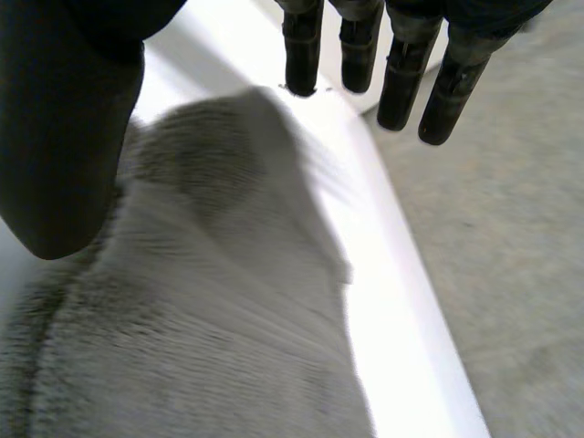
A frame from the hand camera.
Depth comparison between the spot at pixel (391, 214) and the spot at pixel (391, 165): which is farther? the spot at pixel (391, 165)
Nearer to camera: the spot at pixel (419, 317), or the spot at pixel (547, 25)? the spot at pixel (419, 317)
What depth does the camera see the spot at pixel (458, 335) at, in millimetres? approximately 600 mm
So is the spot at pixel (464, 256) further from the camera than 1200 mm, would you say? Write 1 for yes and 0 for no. 0
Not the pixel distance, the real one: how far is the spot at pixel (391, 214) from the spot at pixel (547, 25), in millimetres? approximately 464 mm
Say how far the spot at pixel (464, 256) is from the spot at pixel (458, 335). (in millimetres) approximately 135 mm
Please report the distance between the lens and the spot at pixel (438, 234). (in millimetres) approximately 673 mm
